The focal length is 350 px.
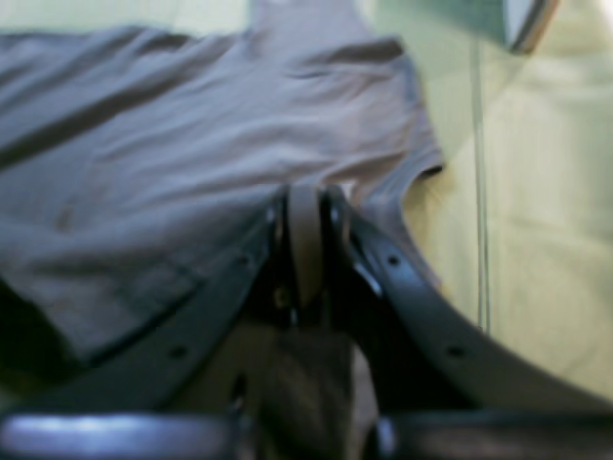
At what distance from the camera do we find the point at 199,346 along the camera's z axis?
0.196 ft

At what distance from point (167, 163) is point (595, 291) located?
1.208ft

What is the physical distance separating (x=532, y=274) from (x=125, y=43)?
1.600 ft

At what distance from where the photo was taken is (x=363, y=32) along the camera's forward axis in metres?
0.403

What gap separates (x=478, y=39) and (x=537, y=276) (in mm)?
288

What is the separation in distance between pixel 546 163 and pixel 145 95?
40.5 centimetres

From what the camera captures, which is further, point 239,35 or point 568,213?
point 239,35

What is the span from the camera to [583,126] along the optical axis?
12.99 inches

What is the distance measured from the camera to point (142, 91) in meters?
0.379

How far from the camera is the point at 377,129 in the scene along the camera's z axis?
34.2 cm

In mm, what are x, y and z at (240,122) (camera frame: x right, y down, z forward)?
(-66, -108, 354)

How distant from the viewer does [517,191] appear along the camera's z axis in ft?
0.995

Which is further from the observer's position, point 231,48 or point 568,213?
point 231,48

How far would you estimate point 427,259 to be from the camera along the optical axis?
0.280 meters

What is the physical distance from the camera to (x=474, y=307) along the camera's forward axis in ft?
0.859

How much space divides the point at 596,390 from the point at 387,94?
30.7 centimetres

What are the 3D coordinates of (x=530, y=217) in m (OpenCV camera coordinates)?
(0.192, -0.011, 0.291)

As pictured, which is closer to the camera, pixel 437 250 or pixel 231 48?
pixel 437 250

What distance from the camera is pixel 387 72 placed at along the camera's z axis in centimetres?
37.7

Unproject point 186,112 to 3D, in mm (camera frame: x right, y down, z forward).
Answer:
(-122, -120, 363)

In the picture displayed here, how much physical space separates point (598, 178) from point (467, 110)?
0.435ft
